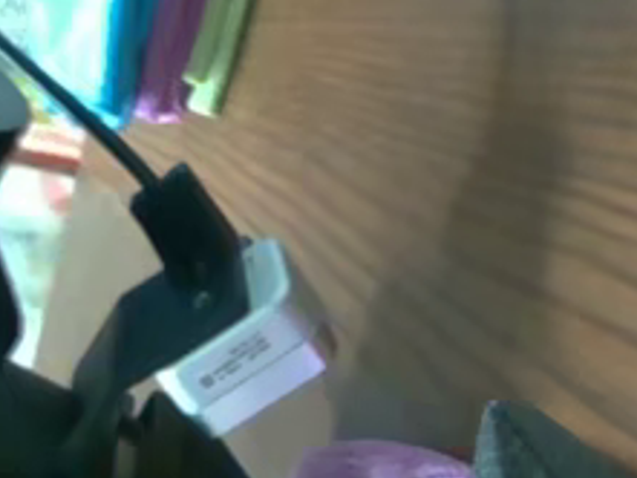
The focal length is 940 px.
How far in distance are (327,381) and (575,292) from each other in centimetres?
12.9

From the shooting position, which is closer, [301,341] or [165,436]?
[301,341]

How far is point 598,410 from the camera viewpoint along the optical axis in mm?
218

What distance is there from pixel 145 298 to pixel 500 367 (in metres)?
0.095

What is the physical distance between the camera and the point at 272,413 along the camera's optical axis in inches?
14.90

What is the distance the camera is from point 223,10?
500 mm

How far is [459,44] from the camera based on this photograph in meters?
0.297

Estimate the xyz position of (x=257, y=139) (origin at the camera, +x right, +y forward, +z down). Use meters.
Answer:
(-0.030, 0.458, -0.049)

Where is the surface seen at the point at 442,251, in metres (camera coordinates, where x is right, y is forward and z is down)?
(0.036, 0.287, 0.003)

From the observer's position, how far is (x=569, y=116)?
243 millimetres

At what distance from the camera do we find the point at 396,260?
310 millimetres

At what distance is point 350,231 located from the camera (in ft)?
1.131

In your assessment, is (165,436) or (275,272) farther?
(165,436)

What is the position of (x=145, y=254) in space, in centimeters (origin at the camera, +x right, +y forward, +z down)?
(-11.5, 61.6, 1.0)

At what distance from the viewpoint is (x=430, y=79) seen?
31.0cm

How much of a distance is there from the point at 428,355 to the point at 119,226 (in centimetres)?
46.9

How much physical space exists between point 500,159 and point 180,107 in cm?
29.1

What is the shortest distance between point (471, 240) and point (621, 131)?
0.201 ft

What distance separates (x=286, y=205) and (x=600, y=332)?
20.2 centimetres

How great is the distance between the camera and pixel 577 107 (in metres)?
0.241
